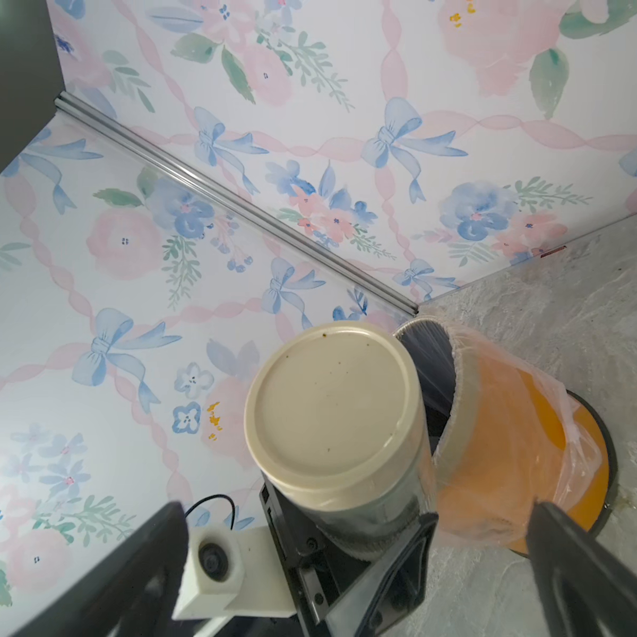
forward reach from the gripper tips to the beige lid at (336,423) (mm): 52
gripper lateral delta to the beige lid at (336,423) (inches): 0.5 to the left
